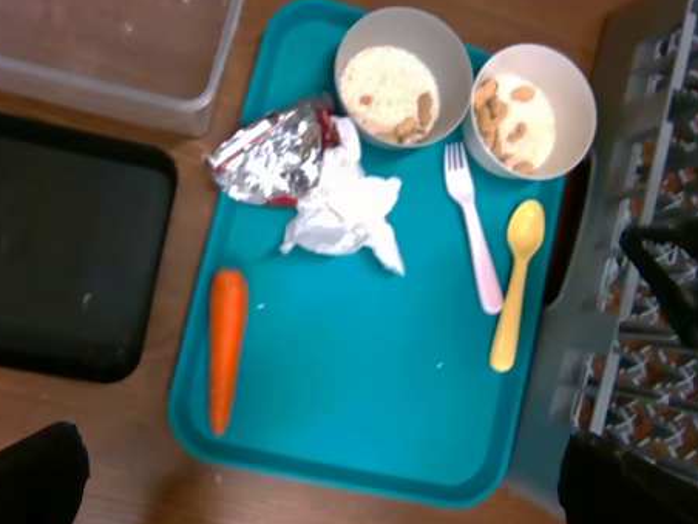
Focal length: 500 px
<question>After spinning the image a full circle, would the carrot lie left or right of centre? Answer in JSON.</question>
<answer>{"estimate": "left"}</answer>
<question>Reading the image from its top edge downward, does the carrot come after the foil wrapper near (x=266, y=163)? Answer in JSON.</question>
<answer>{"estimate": "yes"}</answer>
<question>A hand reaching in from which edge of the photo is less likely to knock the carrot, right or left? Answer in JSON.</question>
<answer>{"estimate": "right"}</answer>
